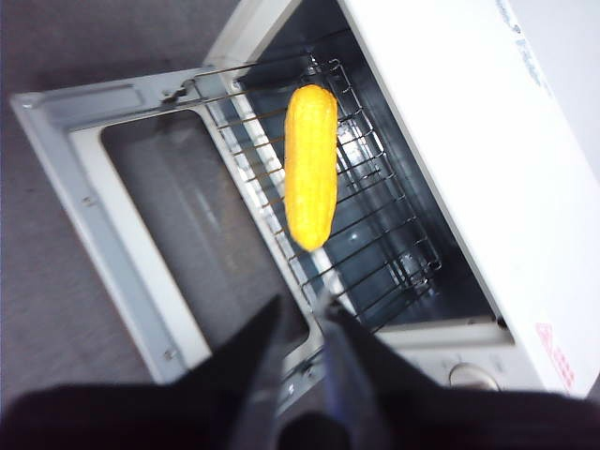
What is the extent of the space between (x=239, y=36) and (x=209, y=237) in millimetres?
172

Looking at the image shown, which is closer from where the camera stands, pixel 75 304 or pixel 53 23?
pixel 75 304

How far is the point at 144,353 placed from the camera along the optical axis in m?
0.29

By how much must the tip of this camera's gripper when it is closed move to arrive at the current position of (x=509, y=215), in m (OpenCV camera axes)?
(0.133, -0.031, 0.146)

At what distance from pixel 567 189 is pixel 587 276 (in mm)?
71

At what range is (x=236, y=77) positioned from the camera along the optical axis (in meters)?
0.36

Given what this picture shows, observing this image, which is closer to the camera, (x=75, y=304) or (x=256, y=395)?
(x=256, y=395)

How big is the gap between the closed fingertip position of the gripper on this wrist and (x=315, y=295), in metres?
0.26

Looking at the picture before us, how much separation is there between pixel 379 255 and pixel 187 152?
0.22 meters

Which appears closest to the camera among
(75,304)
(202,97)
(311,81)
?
(75,304)

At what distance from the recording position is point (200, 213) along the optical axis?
1.246 ft

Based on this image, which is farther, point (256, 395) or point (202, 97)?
point (202, 97)

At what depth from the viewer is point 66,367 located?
0.29 meters

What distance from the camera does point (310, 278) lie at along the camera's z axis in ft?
1.24

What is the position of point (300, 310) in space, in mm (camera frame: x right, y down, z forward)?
(-7, 82, 395)

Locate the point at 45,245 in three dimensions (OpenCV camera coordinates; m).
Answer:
(-0.189, 0.016, 0.307)

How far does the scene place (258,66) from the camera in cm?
37.1

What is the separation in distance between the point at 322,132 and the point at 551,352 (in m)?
0.22

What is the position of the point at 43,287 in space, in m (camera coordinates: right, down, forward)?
(-0.186, 0.045, 0.299)

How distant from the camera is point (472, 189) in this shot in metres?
0.26

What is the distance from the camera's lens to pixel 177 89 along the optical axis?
0.34m

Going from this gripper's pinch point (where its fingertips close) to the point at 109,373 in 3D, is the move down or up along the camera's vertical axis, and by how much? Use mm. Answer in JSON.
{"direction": "down", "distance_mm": 83}

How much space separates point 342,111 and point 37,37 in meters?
0.28

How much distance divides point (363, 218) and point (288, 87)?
0.16 metres

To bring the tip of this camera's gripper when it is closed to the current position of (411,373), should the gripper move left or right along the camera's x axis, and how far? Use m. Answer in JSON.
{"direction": "right", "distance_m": 0.021}

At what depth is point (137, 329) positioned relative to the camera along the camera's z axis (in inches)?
11.29

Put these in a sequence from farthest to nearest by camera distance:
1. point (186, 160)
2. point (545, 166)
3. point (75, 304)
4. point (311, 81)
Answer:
point (311, 81)
point (186, 160)
point (545, 166)
point (75, 304)
